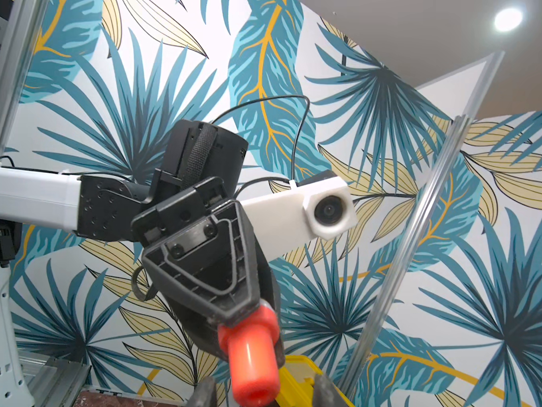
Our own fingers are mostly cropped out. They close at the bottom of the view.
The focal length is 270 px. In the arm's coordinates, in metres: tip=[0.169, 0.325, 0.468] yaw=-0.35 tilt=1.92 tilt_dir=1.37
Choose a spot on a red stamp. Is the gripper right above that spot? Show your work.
Red stamp: pixel (251, 364)
Going straight down, the gripper lands at: (265, 388)
Offset right in the picture ≈ -0.007 m
Offset up in the picture ≈ 0.003 m
Picture right, in the arm's axes = (cos(yaw), sin(yaw)) = (cos(-0.35), sin(-0.35)) = (0.939, -0.343)
Picture up, in the arm's axes = (-sin(yaw), cos(yaw)) = (0.343, 0.939)
Move = offset right * picture right + offset up * picture up = -0.007 * (0.939, -0.343) + 0.003 * (0.343, 0.939) = (-0.006, 0.005) m
Target = tip + move = (0.169, 0.325) + (-0.006, 0.005) = (0.163, 0.330) m
Distance to move = sqrt((-0.006)^2 + 0.005^2) = 0.008 m
Lined up (within 0.02 m)? 0.008 < 0.02, so yes
